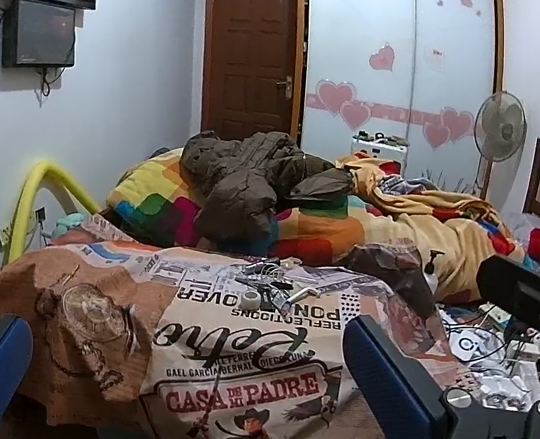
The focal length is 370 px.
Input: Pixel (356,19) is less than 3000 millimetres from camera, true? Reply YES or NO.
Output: YES.
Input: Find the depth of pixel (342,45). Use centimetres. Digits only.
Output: 234.7
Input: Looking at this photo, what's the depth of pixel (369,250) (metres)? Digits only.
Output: 0.945
